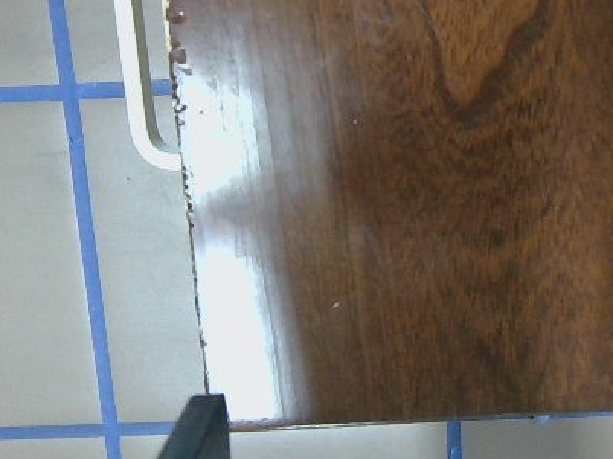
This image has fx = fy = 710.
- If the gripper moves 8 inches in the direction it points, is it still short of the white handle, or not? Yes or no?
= no
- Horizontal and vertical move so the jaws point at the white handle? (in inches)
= 4.6 to the left; 2.2 up
